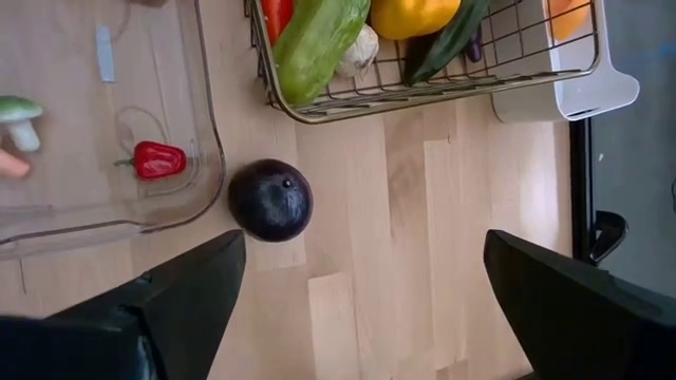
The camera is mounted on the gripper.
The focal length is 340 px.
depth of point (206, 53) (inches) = 11.1
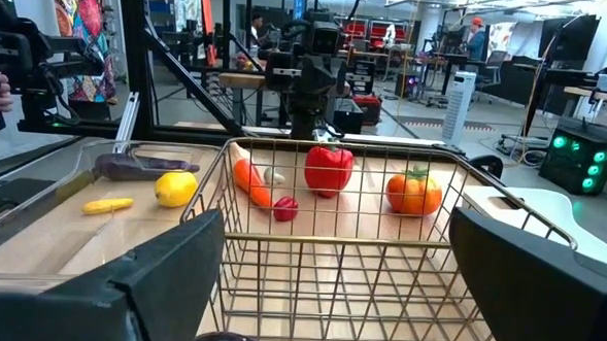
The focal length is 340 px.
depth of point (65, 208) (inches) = 17.9
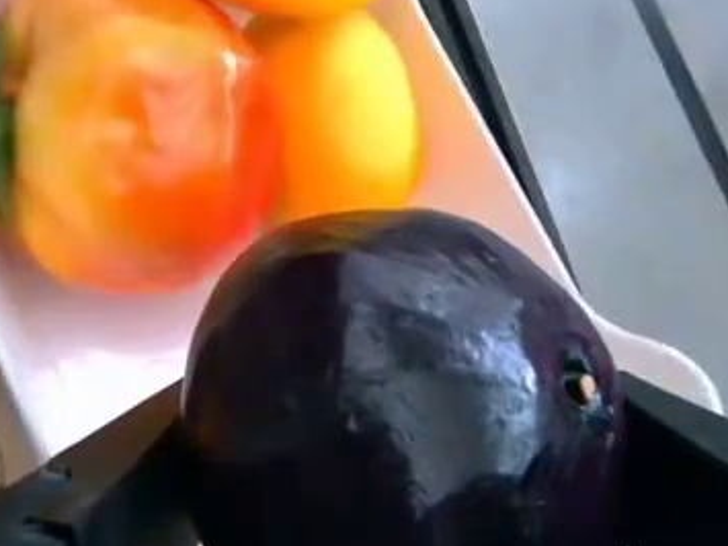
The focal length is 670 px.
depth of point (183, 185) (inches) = 5.7
